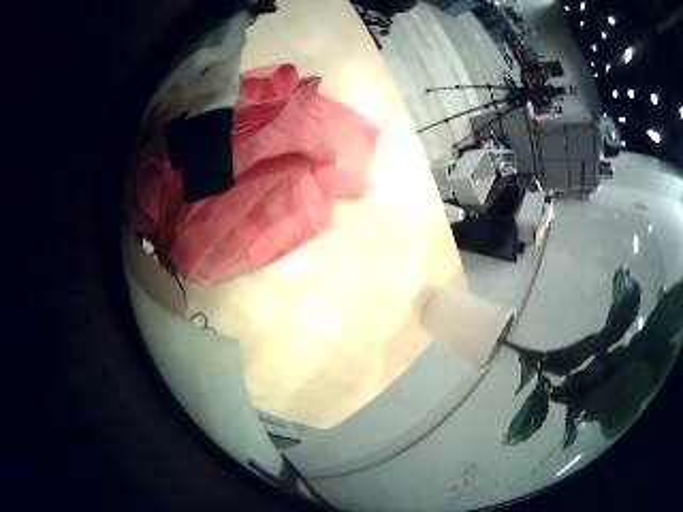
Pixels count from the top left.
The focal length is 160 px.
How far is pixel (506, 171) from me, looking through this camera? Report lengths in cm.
About 145.8 centimeters.
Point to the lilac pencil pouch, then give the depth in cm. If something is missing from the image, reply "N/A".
N/A
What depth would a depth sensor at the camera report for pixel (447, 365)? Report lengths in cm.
About 67.9 centimeters.
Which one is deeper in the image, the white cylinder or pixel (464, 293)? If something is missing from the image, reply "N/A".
Pixel (464, 293).
